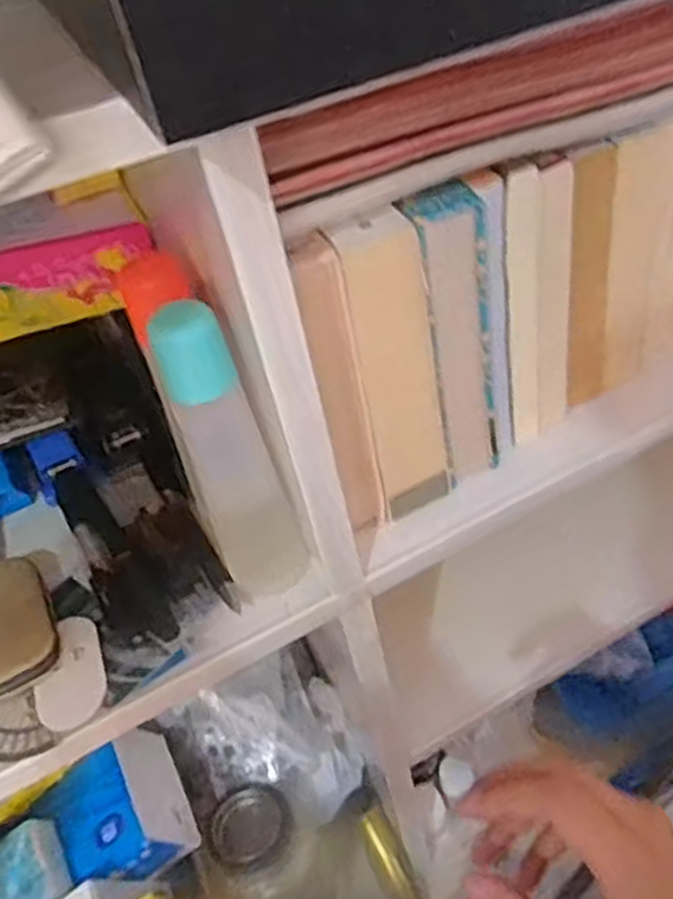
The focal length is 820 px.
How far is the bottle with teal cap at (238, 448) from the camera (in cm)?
38.2
